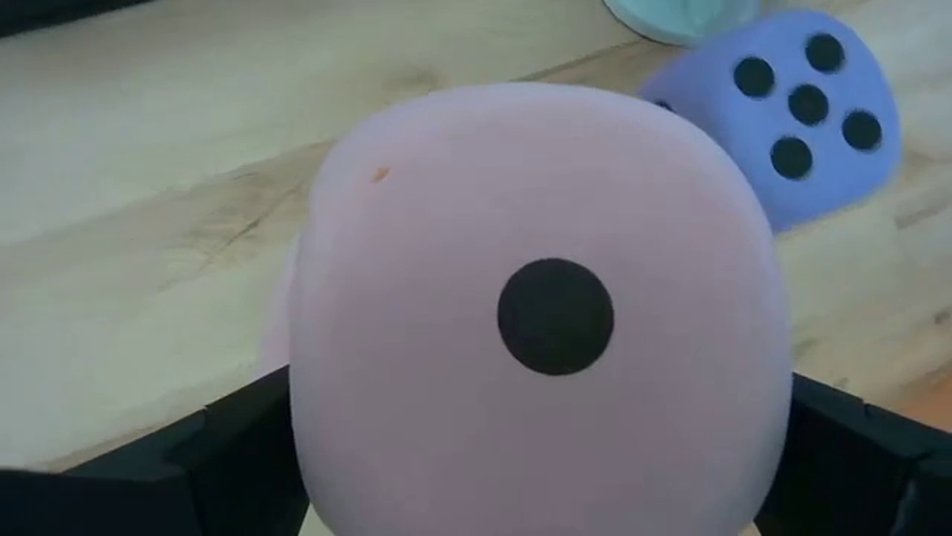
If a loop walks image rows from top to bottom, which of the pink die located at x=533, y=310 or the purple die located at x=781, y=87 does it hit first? The purple die
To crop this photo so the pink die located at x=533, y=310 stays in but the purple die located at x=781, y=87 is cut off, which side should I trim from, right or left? Right
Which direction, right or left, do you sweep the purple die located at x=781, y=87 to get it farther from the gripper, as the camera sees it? Right
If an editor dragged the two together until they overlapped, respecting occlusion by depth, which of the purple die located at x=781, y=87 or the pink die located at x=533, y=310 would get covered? The purple die
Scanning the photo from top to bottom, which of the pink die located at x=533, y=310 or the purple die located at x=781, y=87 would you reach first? The purple die
